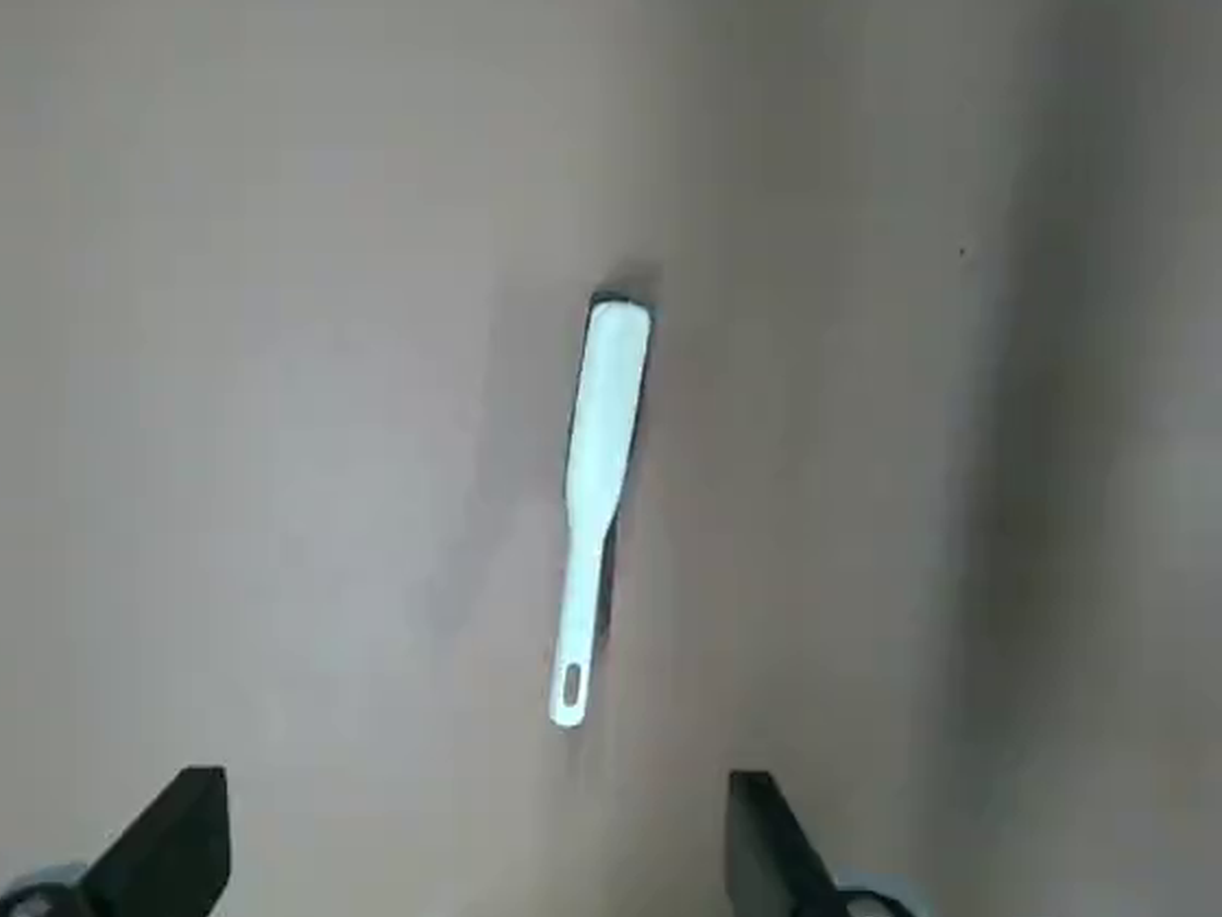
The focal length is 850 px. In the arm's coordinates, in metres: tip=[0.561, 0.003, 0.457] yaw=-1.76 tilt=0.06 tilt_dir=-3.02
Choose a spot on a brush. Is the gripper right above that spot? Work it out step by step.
Brush: pixel (592, 498)
Spot straight below the gripper: (514, 463)
Gap right in the picture ≈ 0.051 m
Gap up in the picture ≈ -0.017 m
Picture right, in the arm's axes = (cos(yaw), sin(yaw)) = (cos(-1.76), sin(-1.76)) = (-0.188, -0.982)
Picture up, in the arm's axes = (-sin(yaw), cos(yaw)) = (0.982, -0.188)
Move = gap right · picture right + gap up · picture up = 0.051 · (-0.188, -0.982) + (-0.017) · (0.982, -0.188) = (-0.026, -0.047) m
Target = tip + move = (0.561, 0.003) + (-0.026, -0.047) = (0.535, -0.044) m
Length of the move = √((-0.026)² + (-0.047)²) = 0.054 m
Lined up (within 0.02 m)? 0.054 ≥ 0.02, so no
